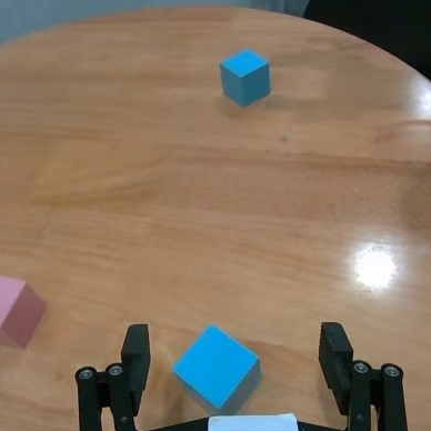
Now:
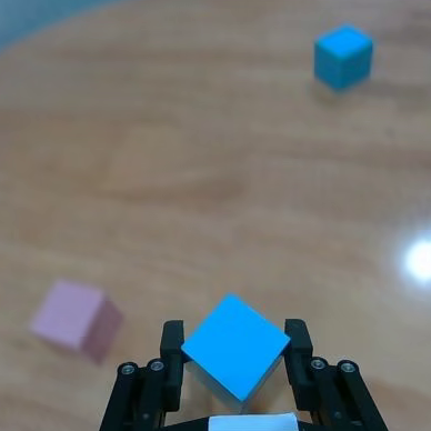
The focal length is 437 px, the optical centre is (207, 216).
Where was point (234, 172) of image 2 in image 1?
[150, 177]
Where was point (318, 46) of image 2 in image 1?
[223, 66]
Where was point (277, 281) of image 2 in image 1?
[182, 267]
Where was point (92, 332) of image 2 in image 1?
[13, 315]
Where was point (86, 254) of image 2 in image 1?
[13, 253]
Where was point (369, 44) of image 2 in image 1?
[266, 65]
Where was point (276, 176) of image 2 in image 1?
[185, 178]
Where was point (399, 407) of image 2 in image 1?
[277, 361]
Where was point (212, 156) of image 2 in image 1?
[131, 163]
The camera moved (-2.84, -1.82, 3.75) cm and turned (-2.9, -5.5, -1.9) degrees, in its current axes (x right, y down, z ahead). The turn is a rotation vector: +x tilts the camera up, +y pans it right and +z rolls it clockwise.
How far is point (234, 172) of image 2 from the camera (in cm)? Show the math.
In image 1: (150, 177)
Lens distortion: small
With the camera's turn undone = (150, 177) rotated by (2.9, 5.5, 1.9) degrees = (194, 154)
Shift in x = 194 − 234 = -40 px
Pixels from centre = 194 − 207 = -13 px
Depth = (focal length × move right − pixels from centre × move ahead) ÷ shift = (437 × (-2.84) − (-13) × 3.75) ÷ (-40) = (-1241.08 − (-48.75)) ÷ (-40) = -1192.33 ÷ (-40) = 29.8 cm
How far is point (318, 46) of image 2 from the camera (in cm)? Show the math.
In image 1: (223, 66)
Lens distortion: small
With the camera's turn undone = (223, 66) rotated by (2.9, 5.5, 1.9) degrees = (271, 41)
Shift in x = 271 − 318 = -47 px
Pixels from centre = 271 − 207 = 64 px
Depth = (focal length × move right − pixels from centre × move ahead) ÷ shift = (437 × (-2.84) − 64 × 3.75) ÷ (-47) = (-1241.08 − 240) ÷ (-47) = -1481.08 ÷ (-47) = 31.5 cm
